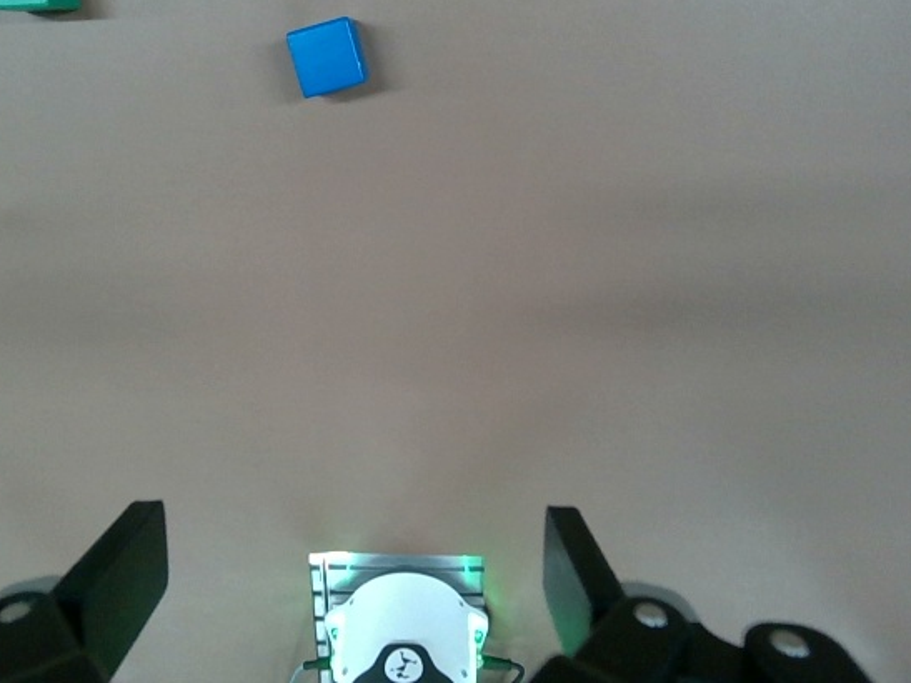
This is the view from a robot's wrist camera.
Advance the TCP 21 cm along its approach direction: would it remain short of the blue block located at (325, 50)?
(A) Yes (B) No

A

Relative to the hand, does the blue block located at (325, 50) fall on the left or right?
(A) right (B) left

B

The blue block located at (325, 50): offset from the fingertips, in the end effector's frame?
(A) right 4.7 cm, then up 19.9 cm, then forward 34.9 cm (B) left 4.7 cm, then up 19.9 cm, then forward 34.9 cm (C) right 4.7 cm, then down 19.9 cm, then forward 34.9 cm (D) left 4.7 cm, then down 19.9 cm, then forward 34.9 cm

B

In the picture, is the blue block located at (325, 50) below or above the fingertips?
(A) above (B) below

A

